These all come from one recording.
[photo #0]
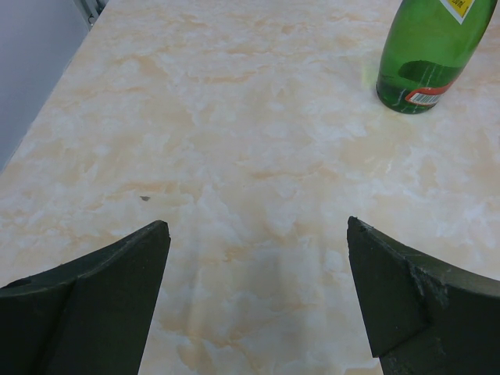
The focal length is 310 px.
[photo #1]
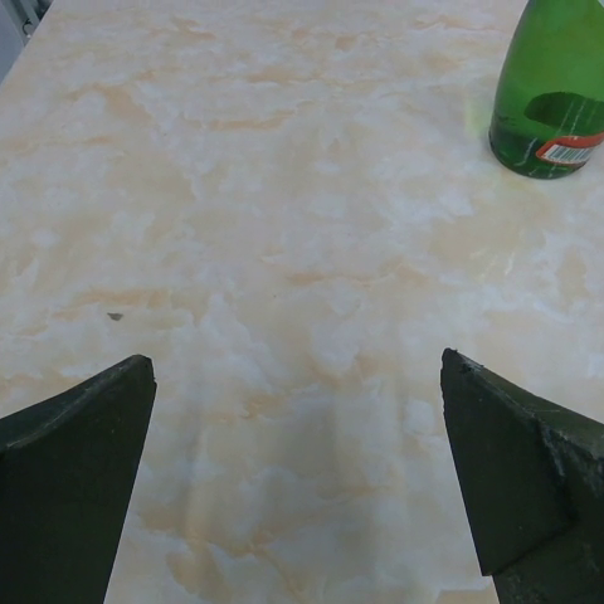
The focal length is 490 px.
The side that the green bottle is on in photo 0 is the right.
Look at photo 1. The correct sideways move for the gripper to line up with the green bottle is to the right.
